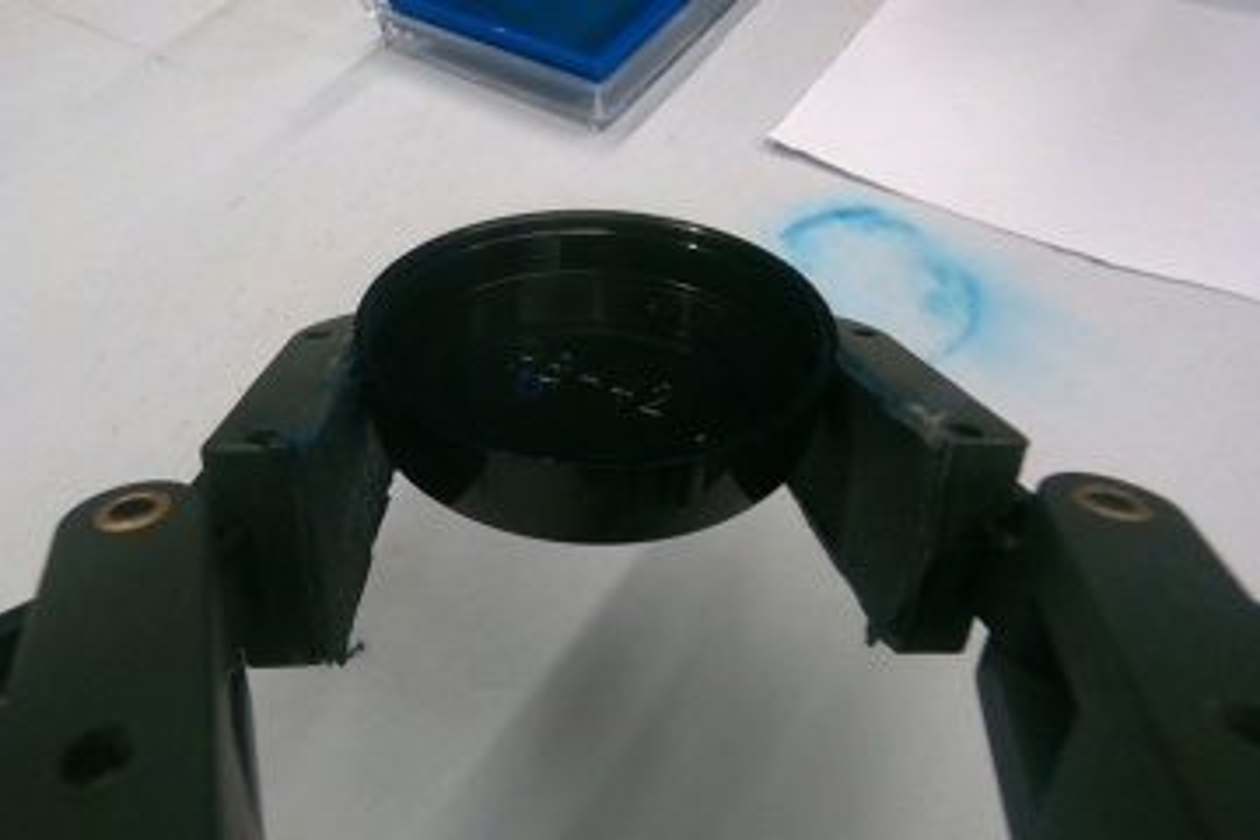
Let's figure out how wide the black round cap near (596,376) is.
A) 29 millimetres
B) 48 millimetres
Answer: B) 48 millimetres
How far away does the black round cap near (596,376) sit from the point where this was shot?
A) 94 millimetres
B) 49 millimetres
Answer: A) 94 millimetres
